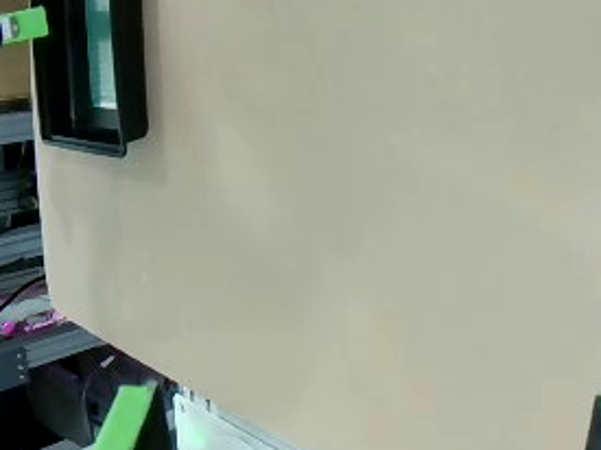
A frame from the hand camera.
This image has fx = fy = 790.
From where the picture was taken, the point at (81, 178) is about 66.0 cm away.
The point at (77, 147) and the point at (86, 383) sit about 184.6 cm from each other.
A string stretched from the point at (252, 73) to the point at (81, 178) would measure 24.6 cm.
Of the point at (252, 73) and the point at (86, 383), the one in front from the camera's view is the point at (252, 73).
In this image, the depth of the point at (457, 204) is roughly 39.3 cm.
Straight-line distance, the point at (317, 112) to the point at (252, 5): 8.4 cm.
